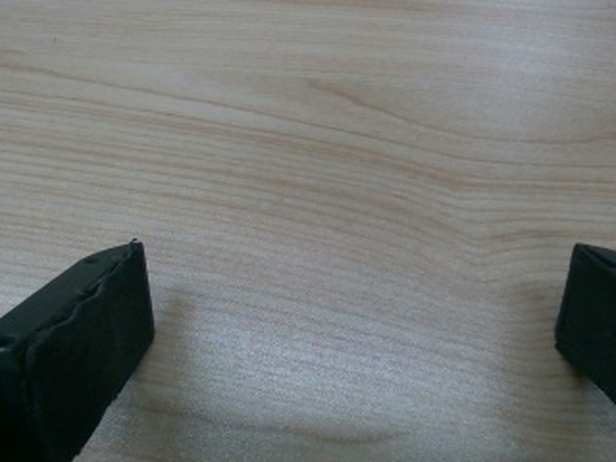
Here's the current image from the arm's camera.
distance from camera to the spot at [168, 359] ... 9.5 cm
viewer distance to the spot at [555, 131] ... 12.2 cm
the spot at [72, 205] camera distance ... 11.4 cm
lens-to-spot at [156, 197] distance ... 11.4 cm
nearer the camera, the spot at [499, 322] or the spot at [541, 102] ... the spot at [499, 322]
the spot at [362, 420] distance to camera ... 8.8 cm
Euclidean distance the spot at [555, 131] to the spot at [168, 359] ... 12.3 cm
